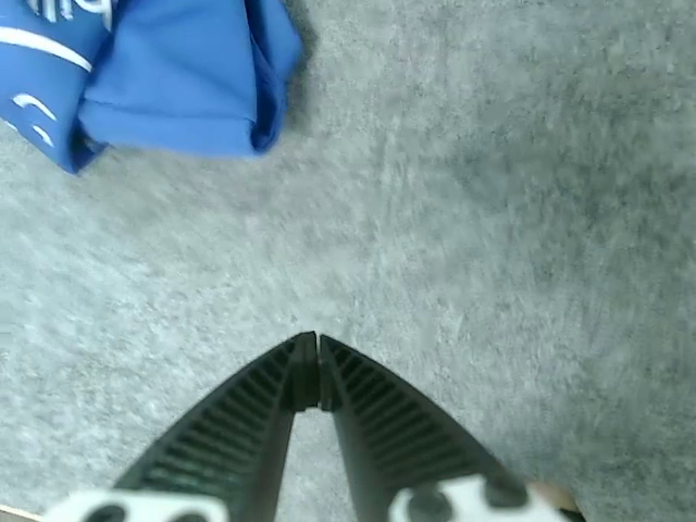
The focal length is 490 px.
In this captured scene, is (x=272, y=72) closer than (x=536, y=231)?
Yes

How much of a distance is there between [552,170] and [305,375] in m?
0.168

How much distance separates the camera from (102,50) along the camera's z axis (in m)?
0.203

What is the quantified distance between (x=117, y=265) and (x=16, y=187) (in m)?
0.070

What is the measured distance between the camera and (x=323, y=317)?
25.1 cm

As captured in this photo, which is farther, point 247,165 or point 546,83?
point 247,165

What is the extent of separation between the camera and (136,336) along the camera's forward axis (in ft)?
0.877

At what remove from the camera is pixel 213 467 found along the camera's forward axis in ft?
0.278

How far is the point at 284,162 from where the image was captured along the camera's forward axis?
0.244 metres

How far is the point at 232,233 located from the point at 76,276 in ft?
0.300

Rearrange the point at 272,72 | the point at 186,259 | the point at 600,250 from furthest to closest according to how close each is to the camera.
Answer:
the point at 186,259 > the point at 600,250 > the point at 272,72

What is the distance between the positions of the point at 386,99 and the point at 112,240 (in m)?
0.160

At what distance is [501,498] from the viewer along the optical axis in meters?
0.074

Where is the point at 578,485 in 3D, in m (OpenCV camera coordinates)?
(0.115, 0.111, 0.245)

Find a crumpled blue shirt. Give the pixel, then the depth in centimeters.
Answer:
(175,71), 19.4 centimeters

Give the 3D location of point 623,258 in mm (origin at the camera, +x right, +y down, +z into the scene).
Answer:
(130, -2, 231)

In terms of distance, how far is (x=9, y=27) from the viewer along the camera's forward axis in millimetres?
183

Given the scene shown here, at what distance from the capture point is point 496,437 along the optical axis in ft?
0.809
